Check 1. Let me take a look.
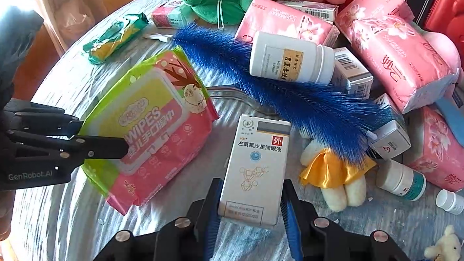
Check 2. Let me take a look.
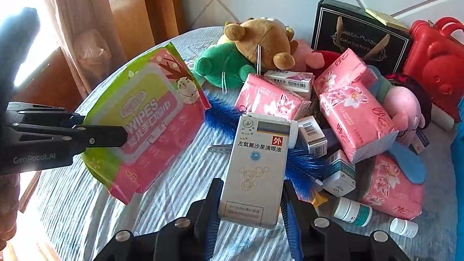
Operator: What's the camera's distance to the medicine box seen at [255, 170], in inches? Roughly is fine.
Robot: 4 in.
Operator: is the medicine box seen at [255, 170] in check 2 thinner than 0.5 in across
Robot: nope
